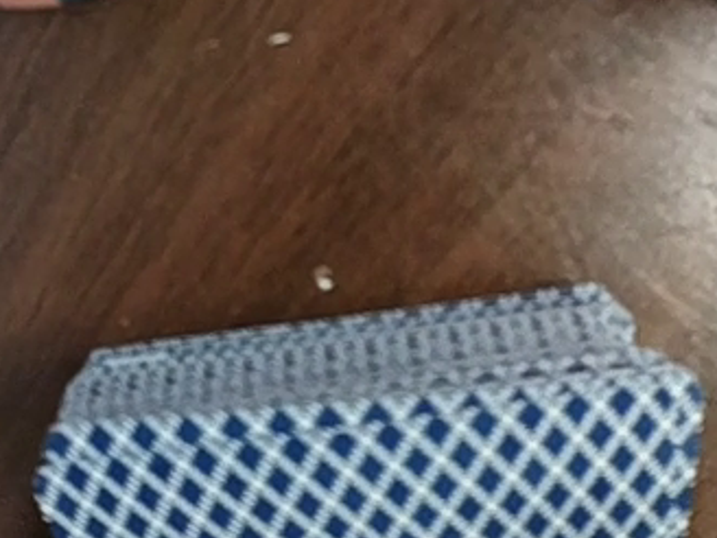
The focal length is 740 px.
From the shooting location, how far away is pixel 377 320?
7.9 cm

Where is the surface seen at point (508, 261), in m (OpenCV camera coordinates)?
(0.016, -0.001, 0.079)

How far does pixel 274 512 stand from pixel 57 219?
0.040 metres

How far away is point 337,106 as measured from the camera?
74 mm

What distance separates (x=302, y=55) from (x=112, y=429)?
0.041 m

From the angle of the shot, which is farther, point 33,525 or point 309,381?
point 33,525

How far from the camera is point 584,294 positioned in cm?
7.8

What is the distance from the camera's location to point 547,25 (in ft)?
0.233

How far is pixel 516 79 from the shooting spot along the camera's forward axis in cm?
7.3

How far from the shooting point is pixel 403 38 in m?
0.072

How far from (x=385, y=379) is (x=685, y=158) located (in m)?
0.041

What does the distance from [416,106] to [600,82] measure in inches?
0.77

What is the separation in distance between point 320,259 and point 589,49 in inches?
1.42

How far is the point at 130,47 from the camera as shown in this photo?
72mm

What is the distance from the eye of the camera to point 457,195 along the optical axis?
77mm

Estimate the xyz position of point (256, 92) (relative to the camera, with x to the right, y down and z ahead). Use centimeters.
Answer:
(-1.0, -1.8, 7.4)

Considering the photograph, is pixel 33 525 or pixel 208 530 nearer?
pixel 208 530

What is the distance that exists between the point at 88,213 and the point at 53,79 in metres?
0.015

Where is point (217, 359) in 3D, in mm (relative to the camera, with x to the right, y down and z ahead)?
(-15, 9, 75)

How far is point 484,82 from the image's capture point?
7.3 cm
